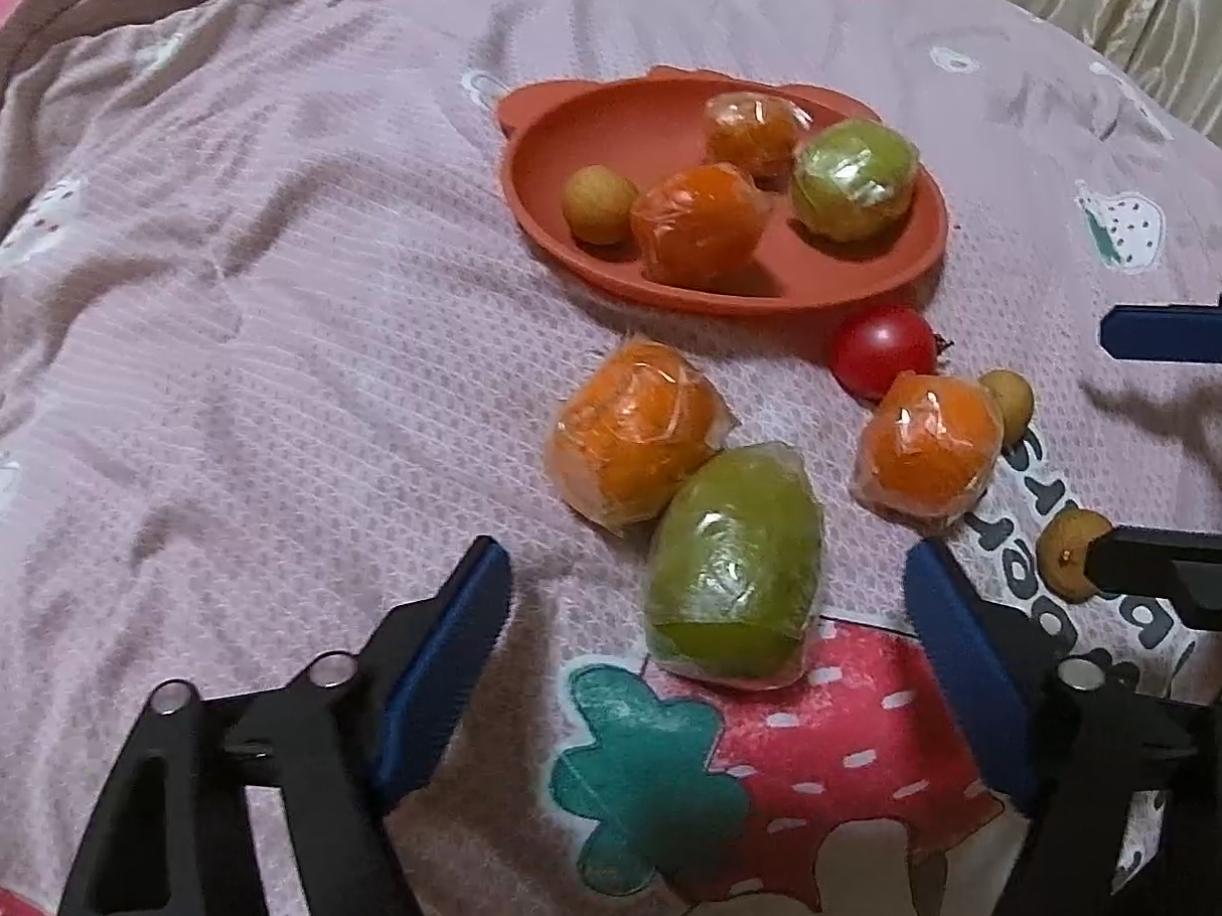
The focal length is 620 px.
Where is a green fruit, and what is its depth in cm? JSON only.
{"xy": [735, 568], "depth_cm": 11.4}
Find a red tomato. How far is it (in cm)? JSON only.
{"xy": [875, 345], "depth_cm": 17.7}
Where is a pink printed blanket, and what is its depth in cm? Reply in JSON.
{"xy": [238, 341], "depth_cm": 15.0}
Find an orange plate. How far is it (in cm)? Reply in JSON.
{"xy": [640, 127], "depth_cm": 22.7}
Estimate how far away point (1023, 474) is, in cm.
17.9
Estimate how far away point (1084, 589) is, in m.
0.15
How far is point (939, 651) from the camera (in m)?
0.09
